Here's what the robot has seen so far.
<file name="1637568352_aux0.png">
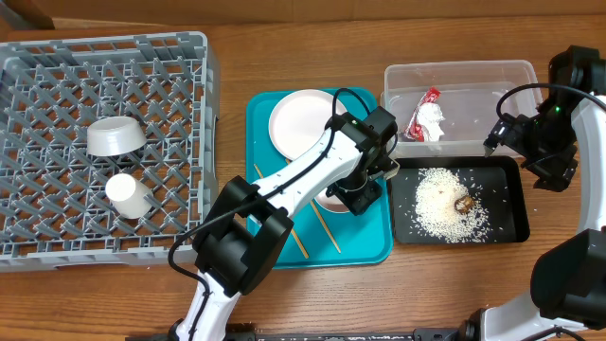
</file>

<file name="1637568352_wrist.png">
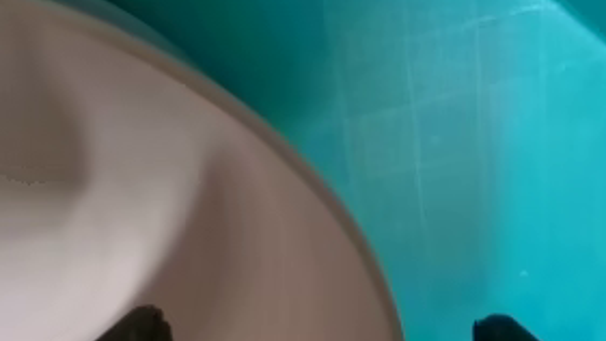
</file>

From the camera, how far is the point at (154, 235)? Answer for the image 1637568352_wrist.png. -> Depth: 12.5 centimeters.
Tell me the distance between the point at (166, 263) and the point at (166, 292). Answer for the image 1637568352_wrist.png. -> Close to 0.6 centimeters.
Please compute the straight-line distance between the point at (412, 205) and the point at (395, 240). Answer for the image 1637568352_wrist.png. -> roughly 0.8 centimeters
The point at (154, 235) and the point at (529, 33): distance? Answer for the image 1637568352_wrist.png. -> Around 7.5 centimeters, point to point.
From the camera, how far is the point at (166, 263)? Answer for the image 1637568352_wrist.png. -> 12.7 centimeters.
